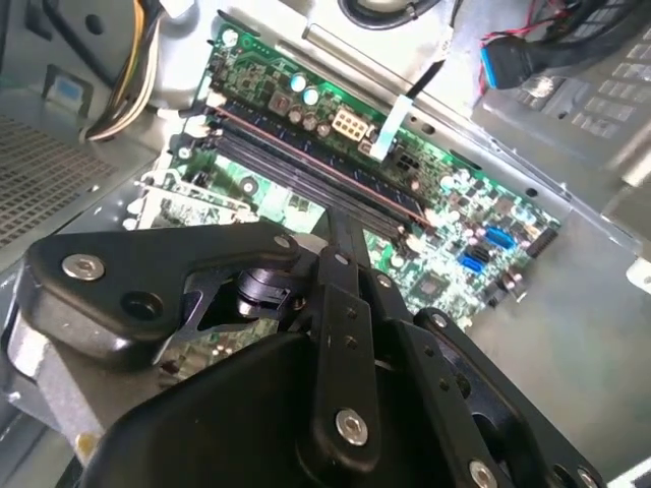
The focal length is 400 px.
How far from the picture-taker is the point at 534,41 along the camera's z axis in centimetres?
17.6

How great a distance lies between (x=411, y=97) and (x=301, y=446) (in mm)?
201

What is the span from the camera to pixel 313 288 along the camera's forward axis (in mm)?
105

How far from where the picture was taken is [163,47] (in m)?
0.23

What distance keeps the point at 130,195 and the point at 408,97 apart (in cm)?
16.8

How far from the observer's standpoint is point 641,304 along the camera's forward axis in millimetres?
200

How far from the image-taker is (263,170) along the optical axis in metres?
0.25

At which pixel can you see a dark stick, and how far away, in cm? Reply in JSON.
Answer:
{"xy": [326, 164], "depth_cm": 22.2}

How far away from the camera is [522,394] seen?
0.319 feet

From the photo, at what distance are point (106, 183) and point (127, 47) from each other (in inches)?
3.29

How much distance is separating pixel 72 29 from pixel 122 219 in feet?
0.36

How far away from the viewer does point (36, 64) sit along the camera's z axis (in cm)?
23.3

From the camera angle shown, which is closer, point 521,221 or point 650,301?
point 650,301

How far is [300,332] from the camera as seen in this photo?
90 mm

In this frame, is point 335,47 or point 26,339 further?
point 335,47

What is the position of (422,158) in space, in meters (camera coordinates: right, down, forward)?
(0.060, -0.052, 0.246)

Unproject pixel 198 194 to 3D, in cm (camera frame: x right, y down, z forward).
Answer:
(-7.8, -3.0, 25.0)

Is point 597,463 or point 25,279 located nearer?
point 25,279
